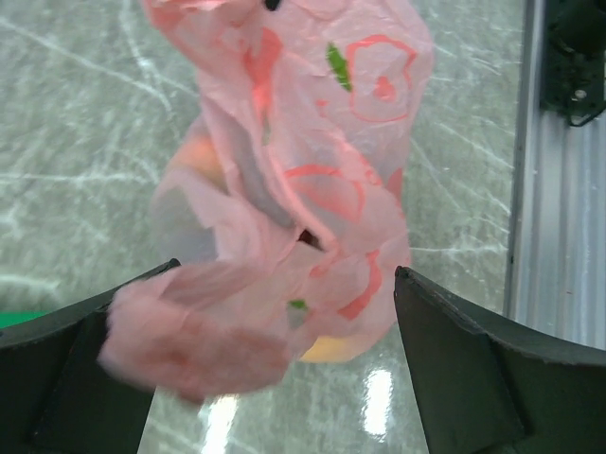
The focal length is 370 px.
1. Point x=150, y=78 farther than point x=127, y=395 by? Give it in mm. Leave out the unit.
316
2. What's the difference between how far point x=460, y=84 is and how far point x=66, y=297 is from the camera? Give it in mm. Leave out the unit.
70
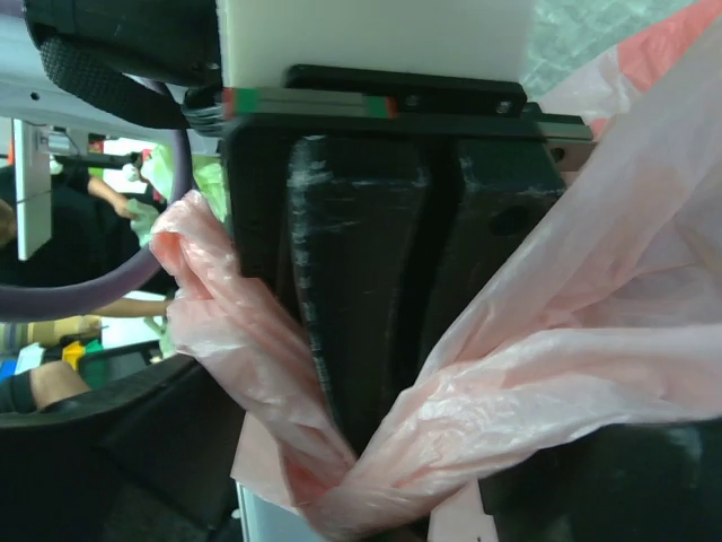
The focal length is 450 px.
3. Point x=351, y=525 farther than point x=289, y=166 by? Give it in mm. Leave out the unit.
25
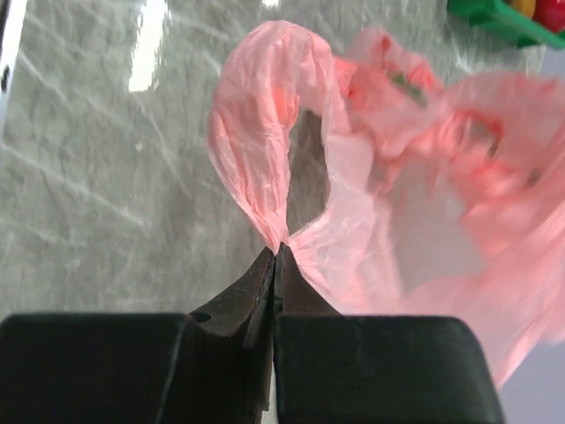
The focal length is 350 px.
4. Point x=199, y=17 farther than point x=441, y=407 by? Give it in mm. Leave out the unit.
219
